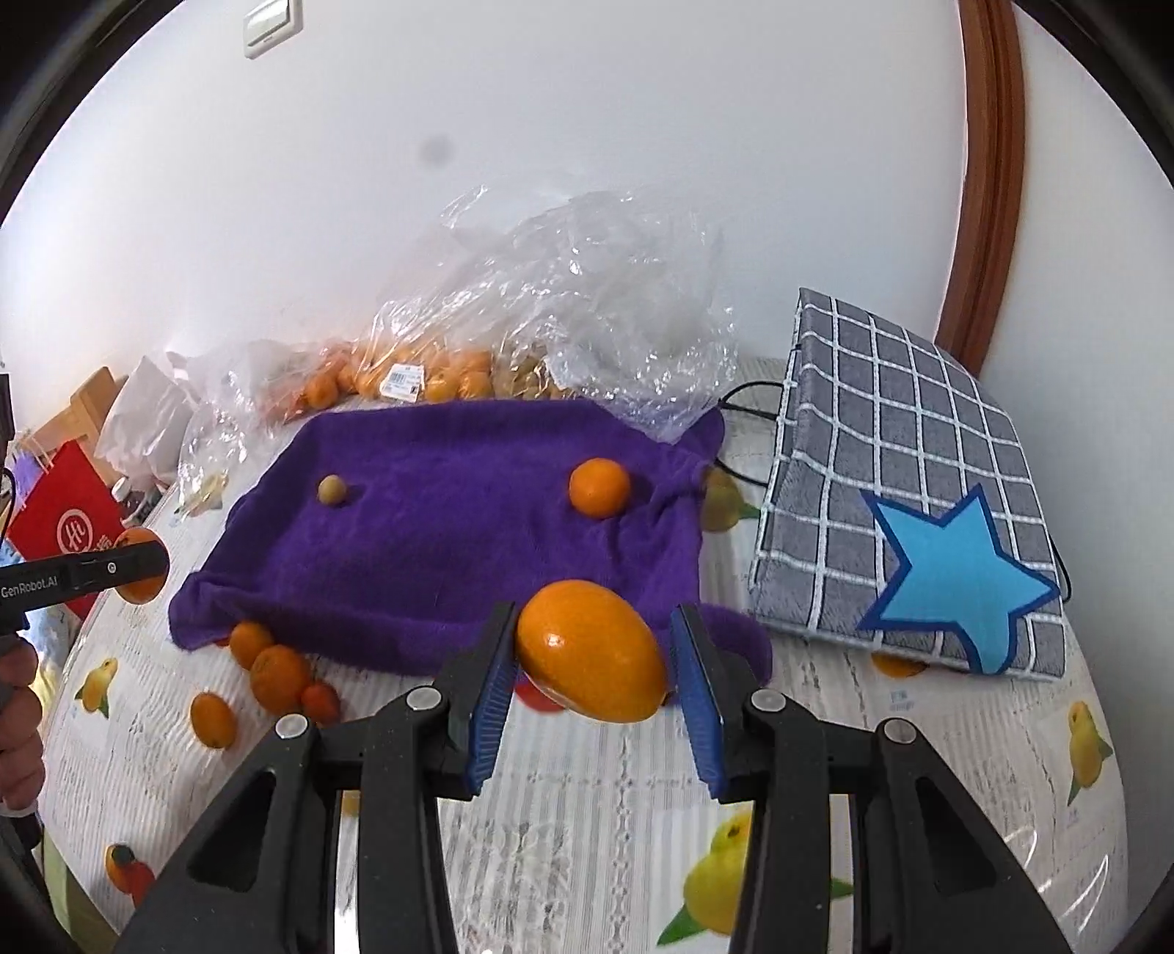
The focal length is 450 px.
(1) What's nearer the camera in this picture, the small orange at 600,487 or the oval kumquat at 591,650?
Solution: The oval kumquat sits closer.
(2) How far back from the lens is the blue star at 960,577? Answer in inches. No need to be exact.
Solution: 8 in, roughly.
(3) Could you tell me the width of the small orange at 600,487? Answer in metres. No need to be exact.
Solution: It measures about 0.04 m.
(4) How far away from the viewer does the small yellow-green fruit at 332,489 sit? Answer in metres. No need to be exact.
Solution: 0.31 m from the camera.
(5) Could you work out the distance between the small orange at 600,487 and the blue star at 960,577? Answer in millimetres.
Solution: Best guess: 243 mm.
